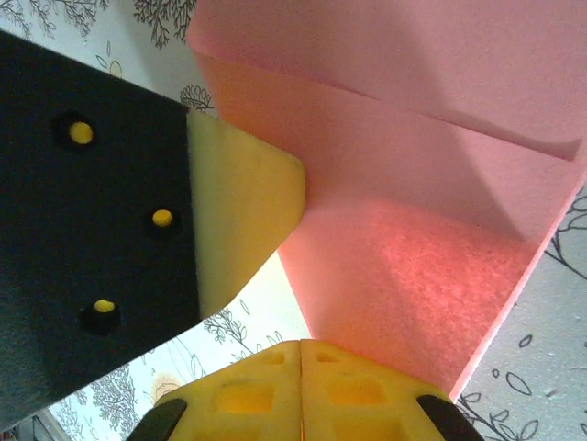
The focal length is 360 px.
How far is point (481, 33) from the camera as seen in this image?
2.49 inches

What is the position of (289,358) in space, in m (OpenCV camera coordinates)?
(-0.001, 0.030, 0.078)

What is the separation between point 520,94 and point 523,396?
59 mm

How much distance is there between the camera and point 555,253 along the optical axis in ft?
0.209

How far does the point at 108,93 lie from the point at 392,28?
0.055 meters

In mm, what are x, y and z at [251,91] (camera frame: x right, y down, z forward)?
(-12, -34, 94)

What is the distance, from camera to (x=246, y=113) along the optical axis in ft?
0.314

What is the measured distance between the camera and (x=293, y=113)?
8.8 centimetres

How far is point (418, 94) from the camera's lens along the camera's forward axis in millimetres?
71

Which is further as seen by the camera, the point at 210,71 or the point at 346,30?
the point at 210,71

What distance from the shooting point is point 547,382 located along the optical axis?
6.9cm

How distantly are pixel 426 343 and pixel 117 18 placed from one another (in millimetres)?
136

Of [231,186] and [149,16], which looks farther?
[149,16]

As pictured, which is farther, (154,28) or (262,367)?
(154,28)

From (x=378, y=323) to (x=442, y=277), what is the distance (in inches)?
0.77

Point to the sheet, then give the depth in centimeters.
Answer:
(413, 229), 7.6 centimeters

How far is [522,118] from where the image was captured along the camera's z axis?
0.205 feet

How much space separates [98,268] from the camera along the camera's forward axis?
0.175 ft
